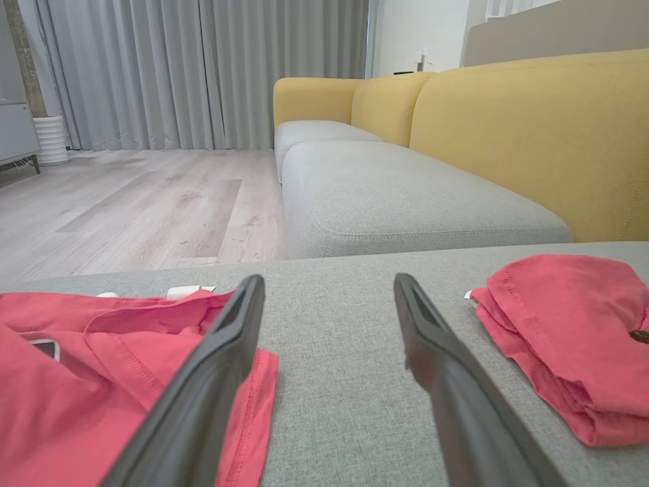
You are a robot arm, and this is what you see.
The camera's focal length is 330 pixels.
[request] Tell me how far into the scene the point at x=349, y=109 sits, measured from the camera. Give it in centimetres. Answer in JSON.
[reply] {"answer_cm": 262.8}
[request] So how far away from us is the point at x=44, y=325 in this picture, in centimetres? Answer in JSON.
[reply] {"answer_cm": 21.4}
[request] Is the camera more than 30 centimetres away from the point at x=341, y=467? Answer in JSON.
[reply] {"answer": false}
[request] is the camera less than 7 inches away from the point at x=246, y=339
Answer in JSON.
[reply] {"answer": true}
